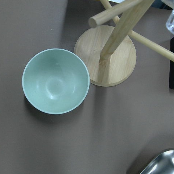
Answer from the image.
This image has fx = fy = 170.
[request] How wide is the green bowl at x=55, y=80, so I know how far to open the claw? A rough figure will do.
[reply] 0.13 m.
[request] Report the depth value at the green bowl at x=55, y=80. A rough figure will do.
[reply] 0.38 m.
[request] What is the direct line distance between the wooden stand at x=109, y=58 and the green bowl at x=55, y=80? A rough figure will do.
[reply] 0.14 m.
